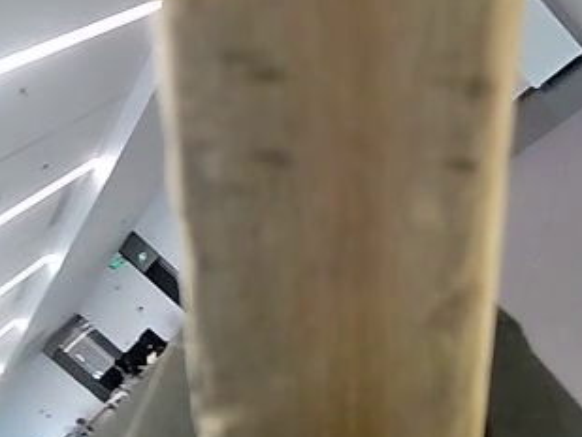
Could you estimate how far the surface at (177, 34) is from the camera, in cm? The depth is 5.1 cm.
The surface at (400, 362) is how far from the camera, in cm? It's roughly 5.4 cm from the lens.
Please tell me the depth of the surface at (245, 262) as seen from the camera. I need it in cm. I'd estimate 5.4 cm.
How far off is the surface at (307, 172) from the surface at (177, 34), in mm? I get 16 mm.
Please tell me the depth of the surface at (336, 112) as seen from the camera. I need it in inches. Estimated at 2.0 in.
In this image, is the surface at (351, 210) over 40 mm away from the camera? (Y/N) Y
